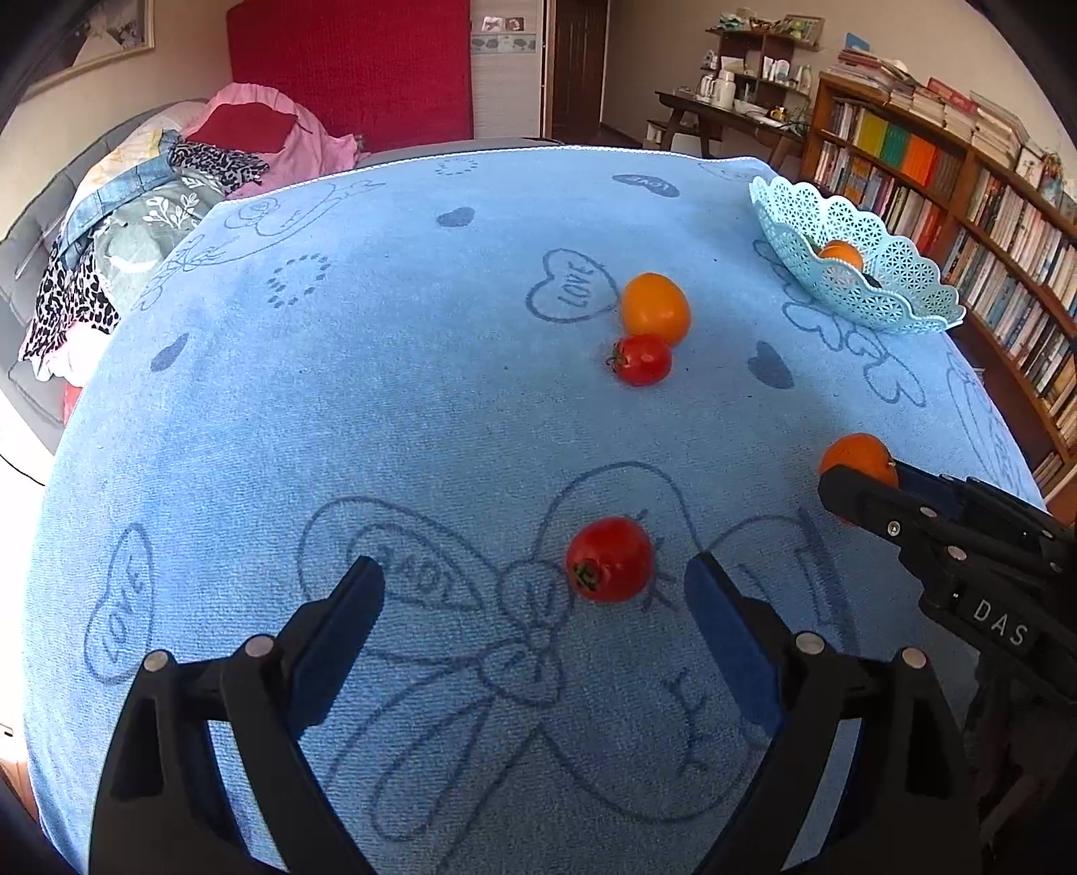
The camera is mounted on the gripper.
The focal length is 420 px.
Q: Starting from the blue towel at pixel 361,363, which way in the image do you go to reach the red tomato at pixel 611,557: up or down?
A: down
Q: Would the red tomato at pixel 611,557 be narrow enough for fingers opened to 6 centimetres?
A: yes
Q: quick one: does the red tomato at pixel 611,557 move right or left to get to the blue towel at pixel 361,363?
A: left
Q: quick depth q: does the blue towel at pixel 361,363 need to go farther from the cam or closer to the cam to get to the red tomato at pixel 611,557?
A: closer
